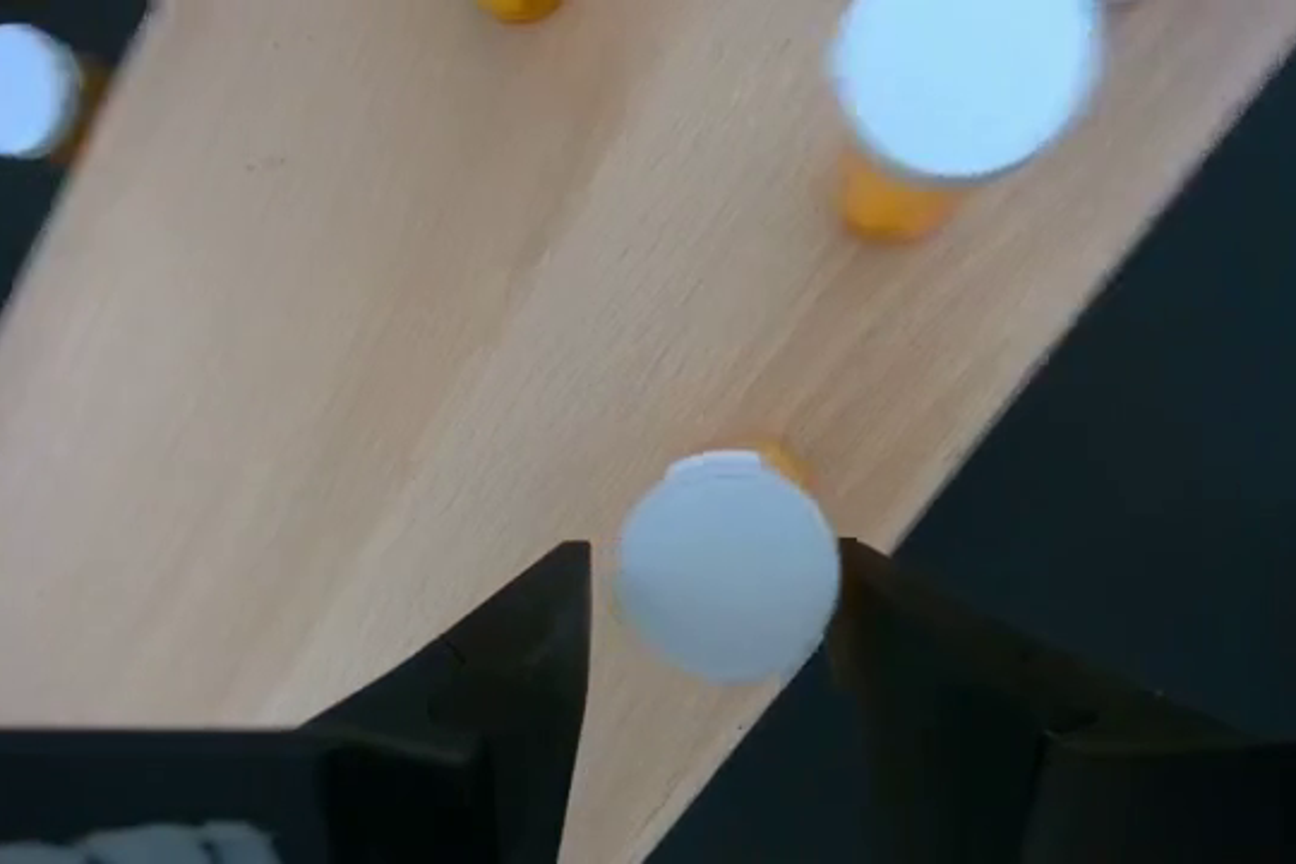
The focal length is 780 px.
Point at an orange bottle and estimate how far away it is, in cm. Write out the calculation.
Location: (728, 565)
Opposite edges: (715, 452), (738, 681)
Size in the image = sqrt((738 - 715)**2 + (681 - 452)**2) = 230 px
Actual size ~ 2.7 cm
Depth = focal length * actual size / size in the image = 780 * 2.7 / 230 = 9.2 cm
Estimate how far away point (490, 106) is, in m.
0.16
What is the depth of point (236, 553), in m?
0.18
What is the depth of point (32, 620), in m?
0.19
